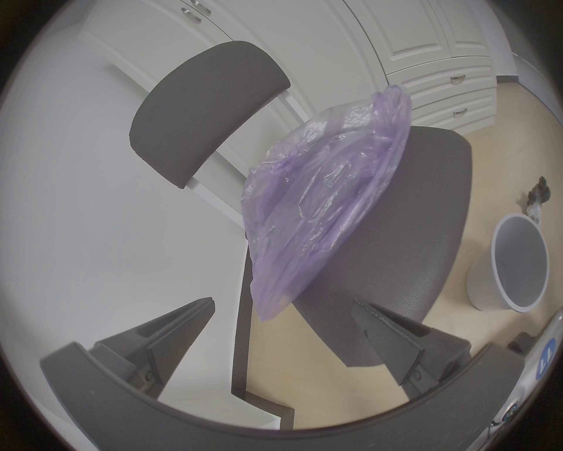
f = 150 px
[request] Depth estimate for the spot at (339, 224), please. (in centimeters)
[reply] roughly 15.7 centimeters
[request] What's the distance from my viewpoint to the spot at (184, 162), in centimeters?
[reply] roughly 26.2 centimeters
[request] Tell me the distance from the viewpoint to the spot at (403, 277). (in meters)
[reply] roughly 0.124 meters
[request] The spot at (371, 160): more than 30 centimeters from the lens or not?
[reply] nope
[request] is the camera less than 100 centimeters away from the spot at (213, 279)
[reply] yep
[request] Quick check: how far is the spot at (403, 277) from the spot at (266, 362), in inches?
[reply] roughly 29.4 inches
